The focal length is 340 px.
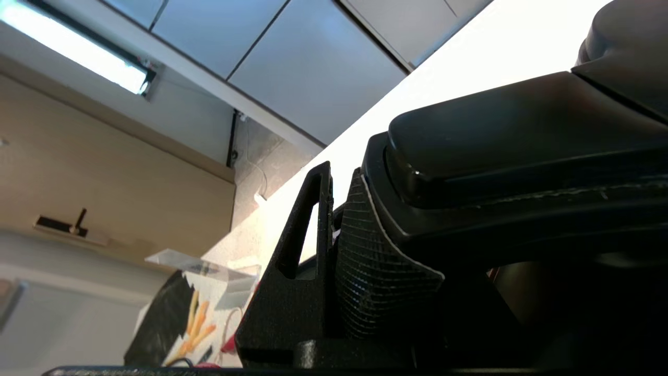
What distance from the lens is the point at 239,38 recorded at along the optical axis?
4.950 ft

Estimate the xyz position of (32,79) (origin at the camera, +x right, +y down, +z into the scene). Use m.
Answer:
(-2.125, -0.806, 2.332)

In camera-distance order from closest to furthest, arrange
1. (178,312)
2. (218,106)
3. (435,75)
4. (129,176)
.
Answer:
(435,75) → (178,312) → (129,176) → (218,106)

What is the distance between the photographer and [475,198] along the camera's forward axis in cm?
5.8

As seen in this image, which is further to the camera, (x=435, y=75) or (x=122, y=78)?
(x=122, y=78)

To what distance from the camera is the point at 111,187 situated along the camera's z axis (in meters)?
2.313

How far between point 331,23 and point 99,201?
1.865 m

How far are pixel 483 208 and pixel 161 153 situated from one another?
3126 millimetres

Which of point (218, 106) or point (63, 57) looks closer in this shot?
point (63, 57)

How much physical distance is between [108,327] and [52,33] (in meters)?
2.680

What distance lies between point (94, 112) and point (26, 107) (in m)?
0.412

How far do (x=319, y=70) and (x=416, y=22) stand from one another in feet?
1.752

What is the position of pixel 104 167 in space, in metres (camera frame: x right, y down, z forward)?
(-1.628, -0.184, 2.354)

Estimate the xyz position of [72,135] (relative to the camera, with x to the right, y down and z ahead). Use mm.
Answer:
(-1819, -405, 2303)

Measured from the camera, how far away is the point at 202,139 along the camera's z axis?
3.383 meters

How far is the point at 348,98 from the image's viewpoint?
73.35 inches

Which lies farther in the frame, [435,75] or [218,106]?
[218,106]

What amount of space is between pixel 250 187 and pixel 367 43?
1.691m

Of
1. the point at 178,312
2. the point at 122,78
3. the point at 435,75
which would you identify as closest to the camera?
the point at 435,75

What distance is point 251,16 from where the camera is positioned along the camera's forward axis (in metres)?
1.444

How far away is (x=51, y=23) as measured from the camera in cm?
291.5

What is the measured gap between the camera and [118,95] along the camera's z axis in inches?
115.85

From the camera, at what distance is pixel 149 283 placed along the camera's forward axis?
215.7 cm
